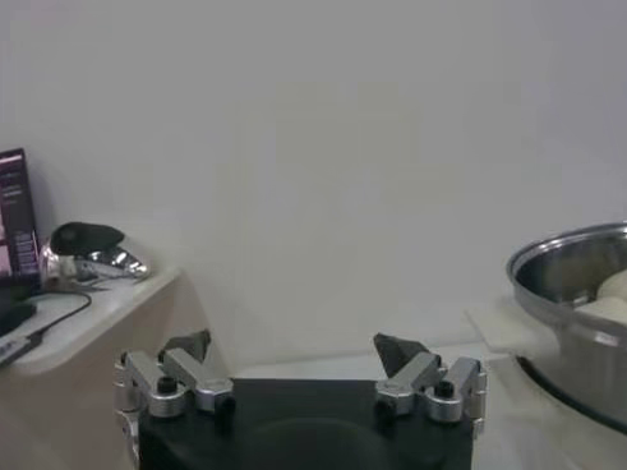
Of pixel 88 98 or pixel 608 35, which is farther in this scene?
pixel 88 98

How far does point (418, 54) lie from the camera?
2.124 feet

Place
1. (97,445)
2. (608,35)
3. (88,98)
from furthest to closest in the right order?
(97,445), (88,98), (608,35)

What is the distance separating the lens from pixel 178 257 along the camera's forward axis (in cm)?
73.4

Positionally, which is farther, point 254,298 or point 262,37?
point 254,298

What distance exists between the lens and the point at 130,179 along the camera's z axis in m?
0.71

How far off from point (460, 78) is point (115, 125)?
566mm

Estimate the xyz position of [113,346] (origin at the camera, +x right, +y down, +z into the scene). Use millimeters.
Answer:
(-387, 215, 775)

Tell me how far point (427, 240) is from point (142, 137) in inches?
20.03

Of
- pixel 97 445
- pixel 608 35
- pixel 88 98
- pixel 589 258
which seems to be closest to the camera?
pixel 589 258

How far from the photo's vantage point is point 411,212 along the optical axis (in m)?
0.69

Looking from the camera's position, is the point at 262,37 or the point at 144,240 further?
the point at 144,240

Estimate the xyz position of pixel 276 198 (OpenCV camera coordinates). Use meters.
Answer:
(-0.064, -0.061, 0.703)

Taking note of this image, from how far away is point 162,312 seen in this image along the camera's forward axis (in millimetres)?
756

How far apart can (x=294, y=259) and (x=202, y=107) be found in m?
0.30

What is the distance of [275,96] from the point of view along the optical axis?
2.206ft

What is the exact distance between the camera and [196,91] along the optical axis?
679 mm

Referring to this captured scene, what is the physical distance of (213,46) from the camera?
664mm

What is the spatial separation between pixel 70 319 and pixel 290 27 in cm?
52.7

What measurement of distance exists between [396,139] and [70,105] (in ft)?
1.83

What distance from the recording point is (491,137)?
663 millimetres

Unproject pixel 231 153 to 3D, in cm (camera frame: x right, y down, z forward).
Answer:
(-13.8, -13.5, 69.4)

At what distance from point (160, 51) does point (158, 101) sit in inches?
3.11
